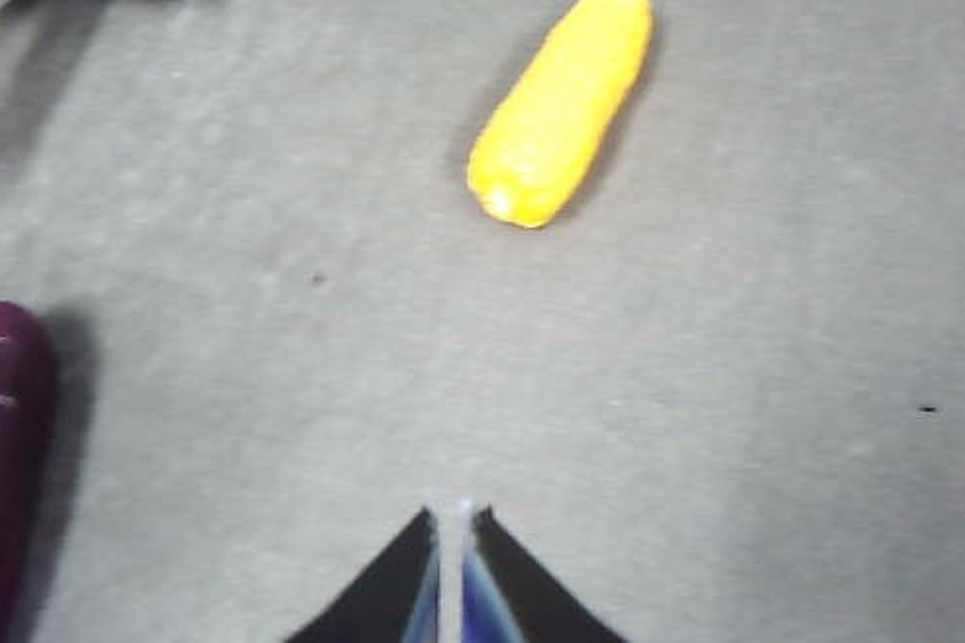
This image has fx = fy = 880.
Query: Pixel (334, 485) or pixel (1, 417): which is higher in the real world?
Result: pixel (1, 417)
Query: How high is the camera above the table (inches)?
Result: 12.6 in
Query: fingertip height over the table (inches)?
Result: 7.4 in
